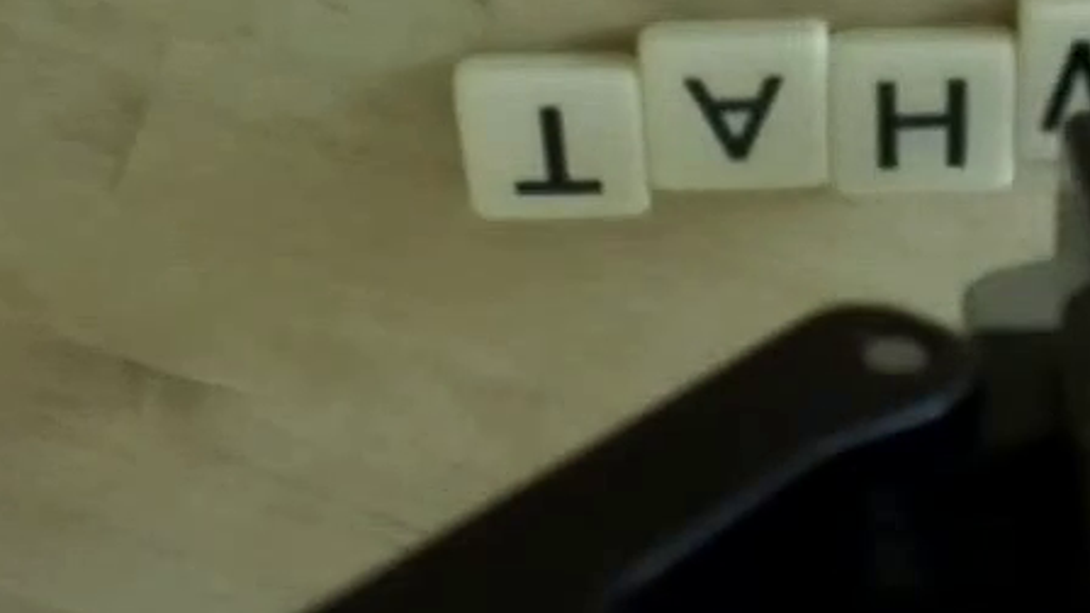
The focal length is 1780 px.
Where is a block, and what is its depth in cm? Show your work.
Position in the image: (543, 108)
Endpoints: (461, 139), (641, 133)
Span in pixels = √((641 − 461)² + (139 − 133)²) = 180 px
True span ≈ 1.8 cm
Distance = focal length × true span ÷ span in pixels = 1780 × 1.8 ÷ 180 = 17.8 cm
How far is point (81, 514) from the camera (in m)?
0.218
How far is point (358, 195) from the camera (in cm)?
19.0
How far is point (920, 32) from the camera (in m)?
0.178
